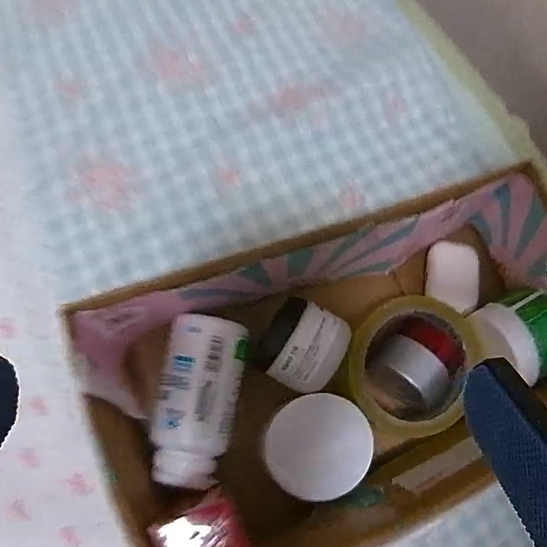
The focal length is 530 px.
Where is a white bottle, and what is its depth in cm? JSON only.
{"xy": [206, 348], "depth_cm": 30.3}
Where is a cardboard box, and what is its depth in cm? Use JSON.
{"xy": [355, 266], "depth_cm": 35.2}
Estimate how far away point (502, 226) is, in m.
0.363
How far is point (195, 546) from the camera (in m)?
0.213
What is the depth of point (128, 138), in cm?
40.8
